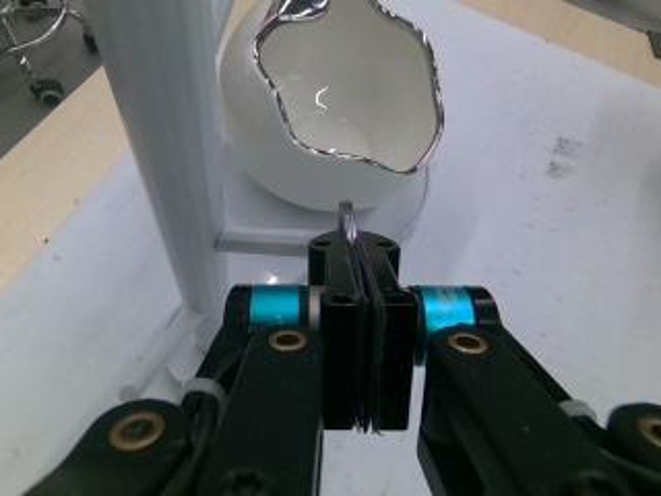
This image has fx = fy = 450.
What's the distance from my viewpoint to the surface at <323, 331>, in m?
Approx. 0.084m
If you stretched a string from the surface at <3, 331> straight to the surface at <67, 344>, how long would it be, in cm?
Approx. 3.5cm
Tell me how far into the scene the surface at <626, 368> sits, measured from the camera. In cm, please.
Approx. 29.6cm
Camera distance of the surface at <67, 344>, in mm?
Approx. 235mm
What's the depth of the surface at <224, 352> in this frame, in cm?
Approx. 8.0cm
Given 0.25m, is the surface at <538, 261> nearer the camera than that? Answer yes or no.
No
